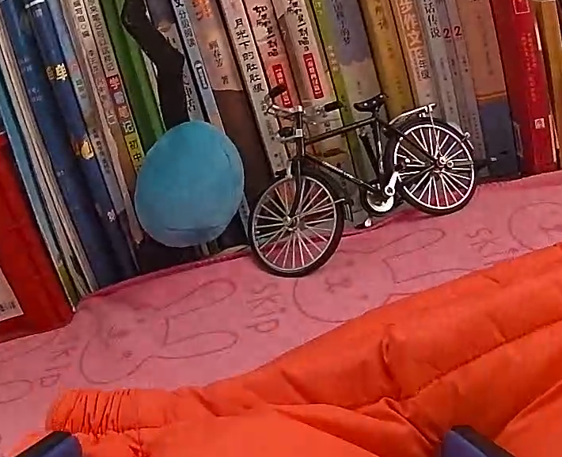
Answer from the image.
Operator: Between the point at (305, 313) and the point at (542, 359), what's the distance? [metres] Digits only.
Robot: 0.183
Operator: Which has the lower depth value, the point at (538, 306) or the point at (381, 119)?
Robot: point at (538, 306)
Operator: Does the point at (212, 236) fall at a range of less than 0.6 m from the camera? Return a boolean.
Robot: true
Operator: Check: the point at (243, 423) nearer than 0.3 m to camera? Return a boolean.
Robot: true
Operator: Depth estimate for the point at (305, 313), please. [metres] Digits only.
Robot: 0.318
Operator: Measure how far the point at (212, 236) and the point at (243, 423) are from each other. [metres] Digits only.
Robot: 0.235
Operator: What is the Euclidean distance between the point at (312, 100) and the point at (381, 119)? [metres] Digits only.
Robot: 0.048
